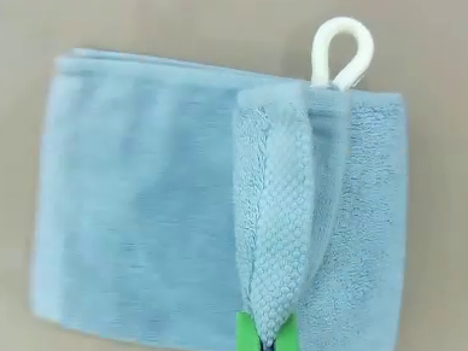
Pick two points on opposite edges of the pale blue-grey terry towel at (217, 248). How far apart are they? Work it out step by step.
Actual span ~ 17.0 cm
Edges: (202, 350), (244, 73)
Span in pixels = sqrt((244 - 202)**2 + (350 - 73)**2) = 280 px
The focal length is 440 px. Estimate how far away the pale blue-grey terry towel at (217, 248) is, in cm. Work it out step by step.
Distance from the camera = focal length * actual span / span in pixels = 440 * 17.0 / 280 = 26.7 cm
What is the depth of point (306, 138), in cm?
12.6
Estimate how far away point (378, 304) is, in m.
0.192
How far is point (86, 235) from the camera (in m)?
0.258
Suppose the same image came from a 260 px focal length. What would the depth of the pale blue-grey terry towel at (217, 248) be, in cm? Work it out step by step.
Distance from the camera = focal length * actual span / span in pixels = 260 * 17.0 / 280 = 15.8 cm
